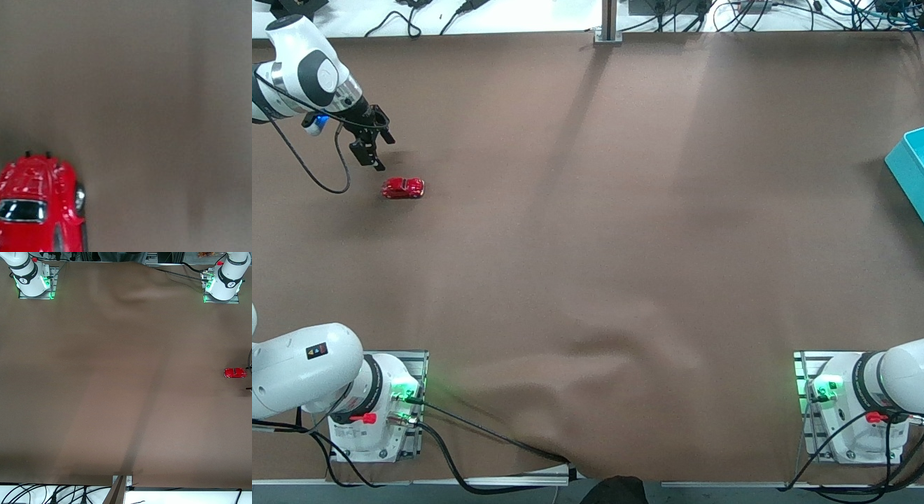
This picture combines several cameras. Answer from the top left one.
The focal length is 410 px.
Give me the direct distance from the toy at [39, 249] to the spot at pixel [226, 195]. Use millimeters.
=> 94 millimetres
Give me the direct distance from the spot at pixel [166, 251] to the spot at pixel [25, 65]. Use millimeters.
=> 121 millimetres
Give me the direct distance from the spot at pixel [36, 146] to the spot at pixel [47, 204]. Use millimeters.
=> 37 millimetres
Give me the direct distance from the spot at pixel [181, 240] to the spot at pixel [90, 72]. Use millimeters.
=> 97 millimetres
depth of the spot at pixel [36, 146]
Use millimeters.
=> 216 millimetres
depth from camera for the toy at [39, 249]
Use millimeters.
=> 190 millimetres
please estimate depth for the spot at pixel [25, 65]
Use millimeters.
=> 208 millimetres
